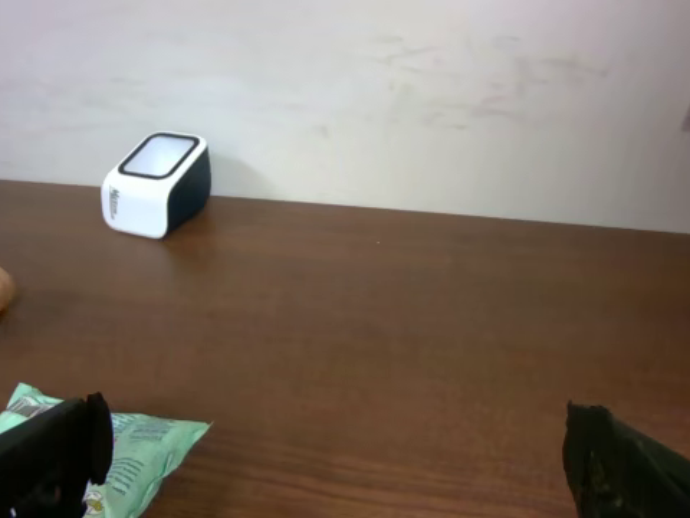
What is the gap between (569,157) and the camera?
1.875ft

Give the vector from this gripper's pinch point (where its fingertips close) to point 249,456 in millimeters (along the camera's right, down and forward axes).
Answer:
(-55, 87, 189)

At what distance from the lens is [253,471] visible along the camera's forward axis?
0.275 meters

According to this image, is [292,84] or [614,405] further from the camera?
[292,84]

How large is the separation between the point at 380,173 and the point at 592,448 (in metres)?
0.543

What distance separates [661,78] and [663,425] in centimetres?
38.6

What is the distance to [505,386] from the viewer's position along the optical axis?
35.1 centimetres

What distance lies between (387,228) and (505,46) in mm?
241

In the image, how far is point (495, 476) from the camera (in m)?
0.282

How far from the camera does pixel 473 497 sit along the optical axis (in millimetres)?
269

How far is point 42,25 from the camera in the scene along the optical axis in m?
0.558

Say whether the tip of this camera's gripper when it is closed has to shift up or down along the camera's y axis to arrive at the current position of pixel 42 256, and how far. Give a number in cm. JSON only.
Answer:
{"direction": "up", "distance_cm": 3.7}

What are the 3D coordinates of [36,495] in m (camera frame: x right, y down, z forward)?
(-0.053, 0.040, 0.077)

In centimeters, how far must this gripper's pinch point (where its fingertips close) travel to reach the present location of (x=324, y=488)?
20.0

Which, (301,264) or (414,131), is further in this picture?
(414,131)

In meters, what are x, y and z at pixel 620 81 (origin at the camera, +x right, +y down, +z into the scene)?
(0.304, -0.196, 0.524)

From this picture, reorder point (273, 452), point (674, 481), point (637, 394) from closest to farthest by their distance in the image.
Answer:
point (674, 481), point (273, 452), point (637, 394)

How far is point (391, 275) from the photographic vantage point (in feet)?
1.584

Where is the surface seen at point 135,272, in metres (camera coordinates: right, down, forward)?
(-0.211, 0.014, 0.461)

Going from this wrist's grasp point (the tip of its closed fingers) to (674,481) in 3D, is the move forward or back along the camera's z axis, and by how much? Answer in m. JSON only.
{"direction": "back", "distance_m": 0.028}

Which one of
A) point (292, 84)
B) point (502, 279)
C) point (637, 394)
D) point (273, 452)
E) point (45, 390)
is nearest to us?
point (273, 452)

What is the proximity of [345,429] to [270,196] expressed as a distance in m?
0.402

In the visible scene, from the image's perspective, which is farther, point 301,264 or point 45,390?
point 301,264

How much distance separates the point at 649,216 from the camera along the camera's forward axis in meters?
0.597

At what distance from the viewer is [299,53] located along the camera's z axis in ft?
1.795

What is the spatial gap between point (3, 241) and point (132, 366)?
0.955ft

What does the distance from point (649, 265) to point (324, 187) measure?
1.287 ft
